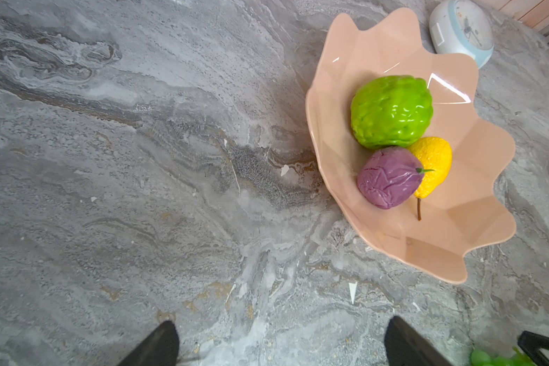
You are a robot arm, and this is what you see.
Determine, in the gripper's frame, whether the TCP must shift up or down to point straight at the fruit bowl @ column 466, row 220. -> down
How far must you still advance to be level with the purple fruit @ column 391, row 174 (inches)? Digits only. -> 5.4
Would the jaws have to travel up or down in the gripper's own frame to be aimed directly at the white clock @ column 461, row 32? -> up
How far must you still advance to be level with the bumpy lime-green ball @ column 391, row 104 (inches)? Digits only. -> 6.3
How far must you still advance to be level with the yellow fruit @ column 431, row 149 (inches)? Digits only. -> 6.8
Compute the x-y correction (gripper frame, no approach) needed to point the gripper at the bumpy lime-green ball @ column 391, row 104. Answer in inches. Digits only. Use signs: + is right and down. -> [4.0, -2.5]
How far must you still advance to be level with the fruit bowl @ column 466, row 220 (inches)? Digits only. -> 5.9
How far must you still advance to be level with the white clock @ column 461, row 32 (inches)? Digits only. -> 13.1
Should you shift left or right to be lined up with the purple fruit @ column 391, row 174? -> right
